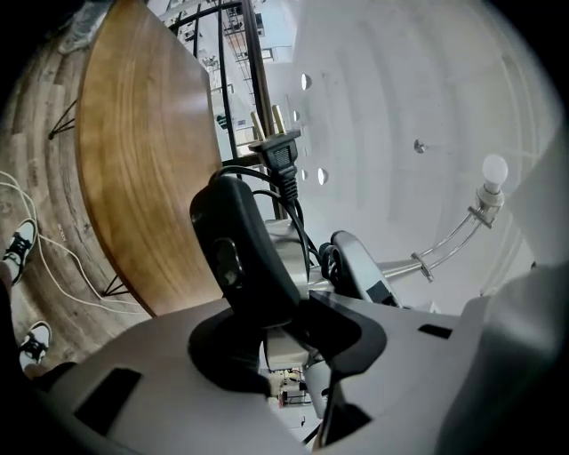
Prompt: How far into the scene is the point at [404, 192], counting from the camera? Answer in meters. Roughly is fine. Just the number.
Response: 2.3

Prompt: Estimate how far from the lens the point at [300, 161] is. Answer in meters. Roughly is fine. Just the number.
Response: 6.4

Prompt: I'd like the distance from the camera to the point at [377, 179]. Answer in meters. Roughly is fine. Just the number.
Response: 3.0

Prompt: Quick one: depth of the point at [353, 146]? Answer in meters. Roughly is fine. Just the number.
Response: 3.5

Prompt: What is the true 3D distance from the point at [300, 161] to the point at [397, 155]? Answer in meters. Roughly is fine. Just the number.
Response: 4.8

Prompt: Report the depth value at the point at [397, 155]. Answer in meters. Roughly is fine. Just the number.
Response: 2.2

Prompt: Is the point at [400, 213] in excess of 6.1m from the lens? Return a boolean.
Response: False

